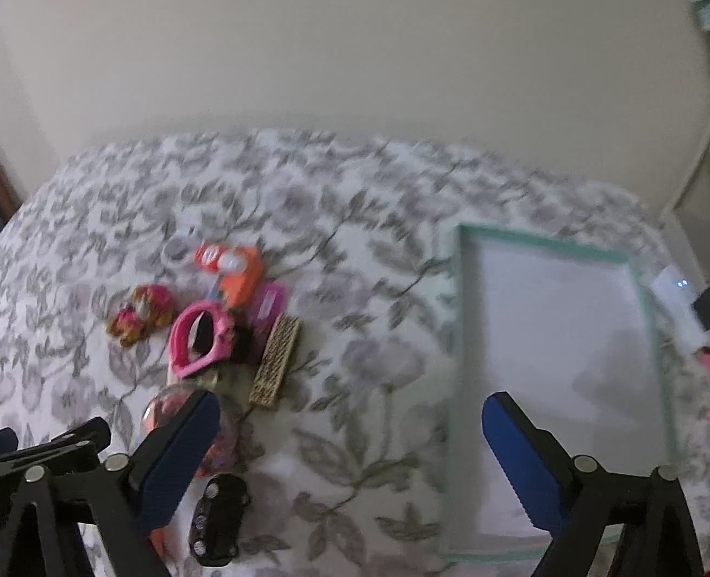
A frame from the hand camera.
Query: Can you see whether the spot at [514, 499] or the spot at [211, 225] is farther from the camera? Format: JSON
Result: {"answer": "spot at [211, 225]"}
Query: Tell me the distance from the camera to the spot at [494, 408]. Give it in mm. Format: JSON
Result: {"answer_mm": 99}
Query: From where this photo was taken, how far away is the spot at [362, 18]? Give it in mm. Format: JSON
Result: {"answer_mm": 366}
